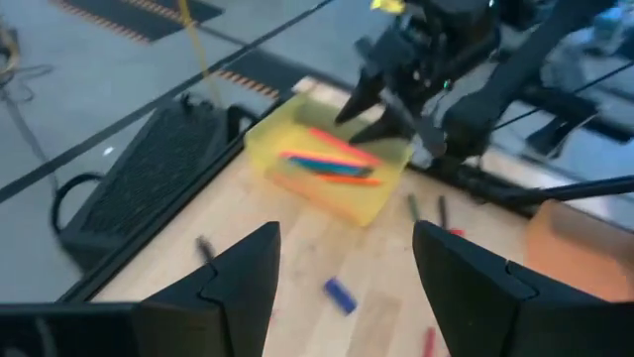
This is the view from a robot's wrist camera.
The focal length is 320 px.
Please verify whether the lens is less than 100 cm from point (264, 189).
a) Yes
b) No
a) Yes
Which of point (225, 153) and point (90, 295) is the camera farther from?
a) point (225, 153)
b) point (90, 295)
a) point (225, 153)
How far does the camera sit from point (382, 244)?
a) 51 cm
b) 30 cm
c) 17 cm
a) 51 cm
